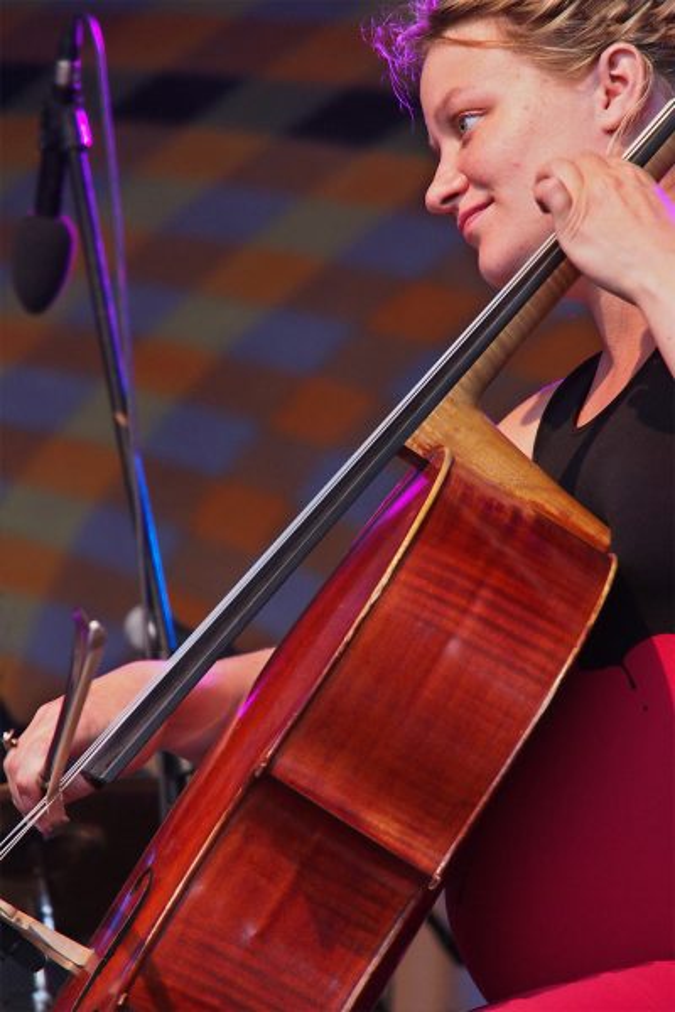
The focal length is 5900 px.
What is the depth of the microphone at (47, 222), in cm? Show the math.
Opposite edges: (81, 20), (19, 304)
Physical size parallel to the image plane: about 21.7 cm
Size in pixels = sqrt((81 - 19)^2 + (304 - 20)^2) = 291 px
Distance = focal length * physical size / size in pixels = 5900 * 21.7 / 291 = 440.0 cm
